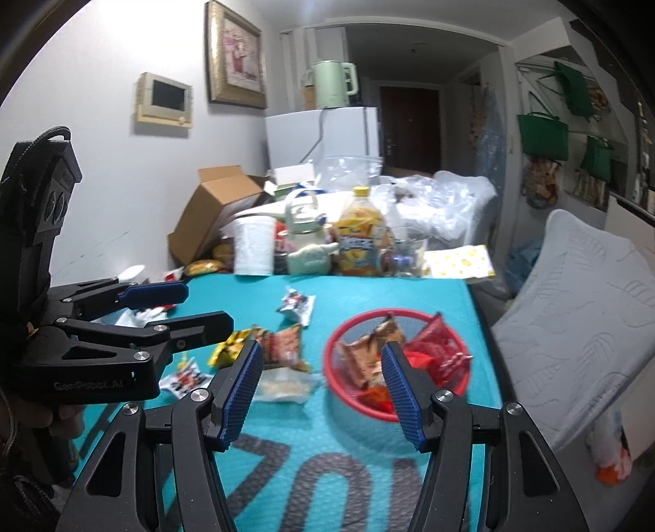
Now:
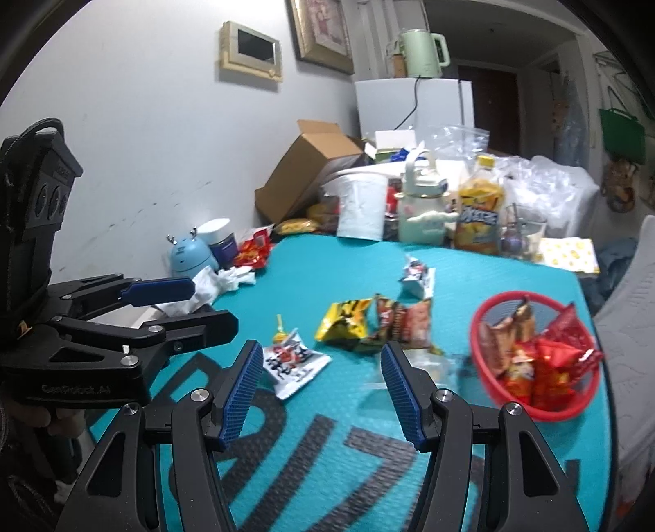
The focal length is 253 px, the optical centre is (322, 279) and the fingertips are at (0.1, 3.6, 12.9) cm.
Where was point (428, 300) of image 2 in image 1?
[298, 326]
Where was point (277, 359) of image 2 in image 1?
[179, 382]
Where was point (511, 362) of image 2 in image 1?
[371, 373]
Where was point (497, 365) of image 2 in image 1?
[360, 376]
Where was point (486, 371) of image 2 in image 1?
[335, 384]
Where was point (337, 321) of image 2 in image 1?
[223, 350]
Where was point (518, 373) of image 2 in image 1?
[376, 382]
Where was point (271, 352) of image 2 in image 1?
[174, 377]
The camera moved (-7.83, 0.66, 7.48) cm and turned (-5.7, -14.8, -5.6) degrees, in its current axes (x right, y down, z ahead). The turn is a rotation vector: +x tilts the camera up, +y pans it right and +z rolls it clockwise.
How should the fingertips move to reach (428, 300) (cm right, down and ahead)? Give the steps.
Match in image 1: (298, 326)
Lens distortion: too large to triangulate
Depth by eye ≈ 29.7 cm
Right of the camera ≈ 13.4 cm
Down from the camera ≈ 2.6 cm
From the fingertips = (right, down, depth) − fingertips = (13.4, 2.6, 29.7) − (0.1, 3.6, 12.9) = (13.3, -1.0, 16.8) cm
Between the fingers? no
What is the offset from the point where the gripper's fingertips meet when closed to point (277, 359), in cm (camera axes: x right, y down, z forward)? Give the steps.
Match in image 1: (179, 382)
Lens distortion: too large to triangulate
Depth by eye ≈ 26.5 cm
Right of the camera ≈ -4.9 cm
Down from the camera ≈ 8.8 cm
From the fingertips = (right, down, depth) − fingertips = (-4.9, 8.8, 26.5) − (0.1, 3.6, 12.9) = (-5.0, 5.2, 13.6) cm
Between the fingers? no
